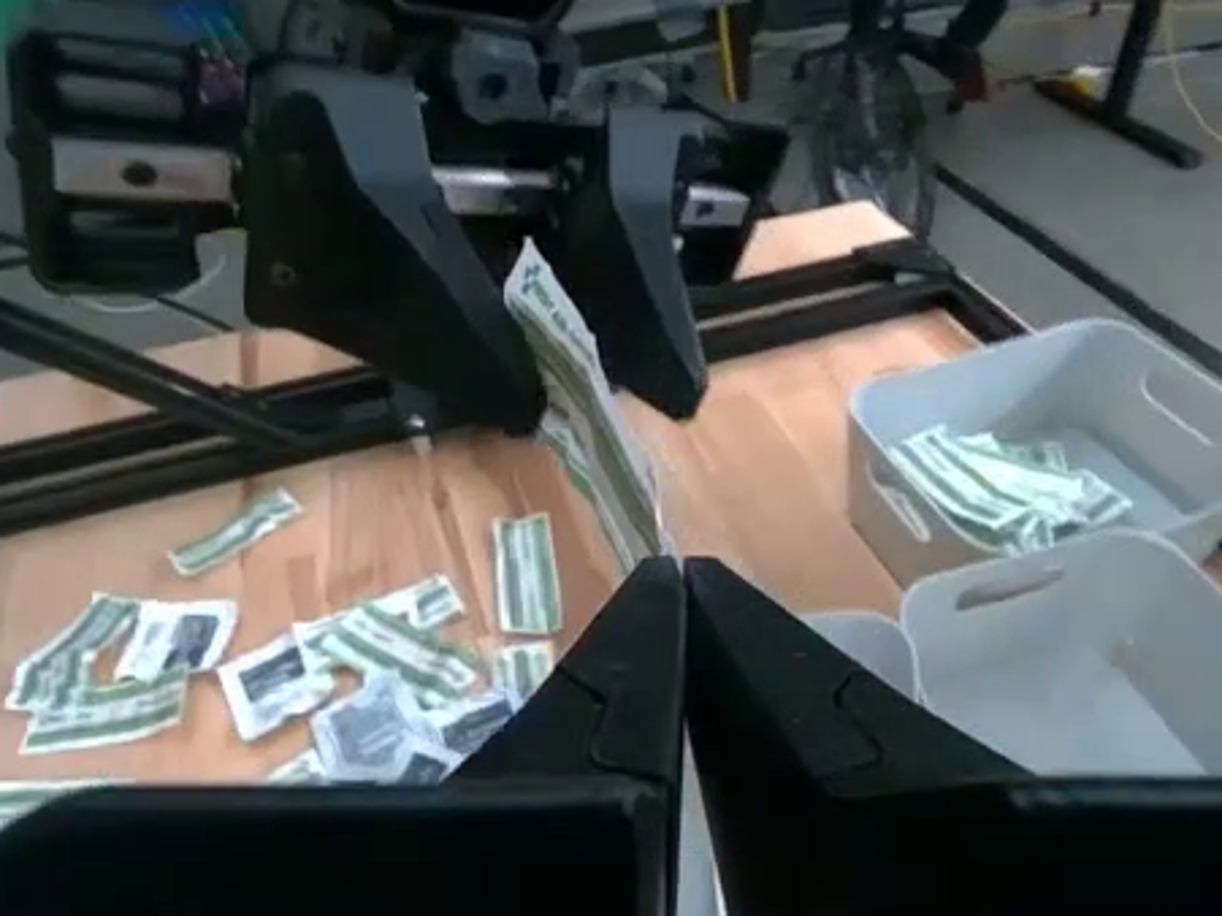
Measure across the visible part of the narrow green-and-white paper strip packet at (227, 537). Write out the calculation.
Physical size ≈ 7.7 cm
Endpoints: (178, 568), (291, 499)
Size in pixels = √((291 - 178)² + (568 - 499)²) = 132 px
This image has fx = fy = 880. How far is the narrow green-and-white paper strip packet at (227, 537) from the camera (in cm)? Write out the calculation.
Distance = focal length · physical size / size in pixels = 880 · 7.7 / 132 = 51.3 cm
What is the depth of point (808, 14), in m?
3.123
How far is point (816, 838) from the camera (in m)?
0.058
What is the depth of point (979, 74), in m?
3.101
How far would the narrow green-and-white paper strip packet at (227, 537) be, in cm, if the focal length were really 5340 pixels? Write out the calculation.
Distance = focal length · physical size / size in pixels = 5340 · 7.7 / 132 = 311.5 cm
